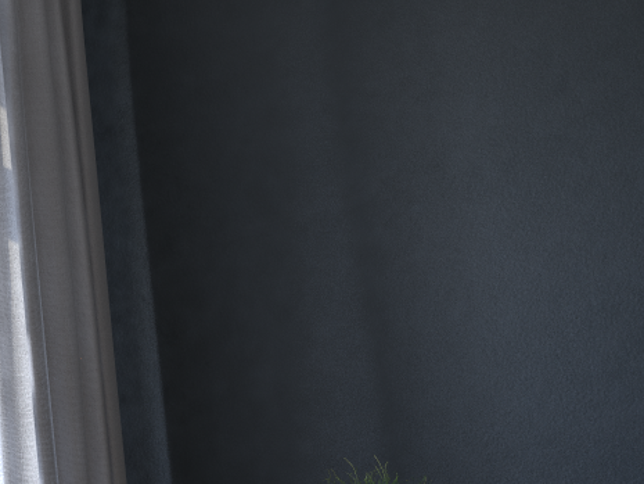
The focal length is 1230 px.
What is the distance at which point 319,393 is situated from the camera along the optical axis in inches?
138

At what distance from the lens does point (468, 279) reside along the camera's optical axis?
135 inches

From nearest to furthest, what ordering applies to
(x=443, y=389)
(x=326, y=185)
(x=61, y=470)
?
(x=61, y=470) < (x=443, y=389) < (x=326, y=185)

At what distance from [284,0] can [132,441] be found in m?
1.42

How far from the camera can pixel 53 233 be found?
3.24m

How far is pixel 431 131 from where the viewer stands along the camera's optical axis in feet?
11.7

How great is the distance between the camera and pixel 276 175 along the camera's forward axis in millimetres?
3695

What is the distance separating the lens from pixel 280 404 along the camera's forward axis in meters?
3.54

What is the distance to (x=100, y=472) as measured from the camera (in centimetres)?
318

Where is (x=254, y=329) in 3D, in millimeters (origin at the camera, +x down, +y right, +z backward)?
(258, -201, -3618)

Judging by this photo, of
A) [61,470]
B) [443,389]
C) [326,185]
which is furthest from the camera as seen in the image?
[326,185]

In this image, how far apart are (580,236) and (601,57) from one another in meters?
0.50

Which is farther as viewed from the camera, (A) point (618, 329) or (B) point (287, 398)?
(B) point (287, 398)

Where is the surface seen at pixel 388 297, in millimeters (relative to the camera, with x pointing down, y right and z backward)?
(159, 189, -3497)

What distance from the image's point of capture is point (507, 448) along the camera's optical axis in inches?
130

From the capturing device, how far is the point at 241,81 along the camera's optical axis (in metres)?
3.80

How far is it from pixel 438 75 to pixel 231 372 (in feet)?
3.45

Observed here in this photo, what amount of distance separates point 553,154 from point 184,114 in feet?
3.79

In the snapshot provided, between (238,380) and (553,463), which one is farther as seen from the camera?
(238,380)

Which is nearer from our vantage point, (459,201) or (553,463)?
(553,463)

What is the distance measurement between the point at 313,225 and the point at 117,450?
2.86 ft

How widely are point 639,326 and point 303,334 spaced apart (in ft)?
3.10

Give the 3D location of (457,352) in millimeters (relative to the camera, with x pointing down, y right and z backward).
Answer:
(308, 376, -3395)
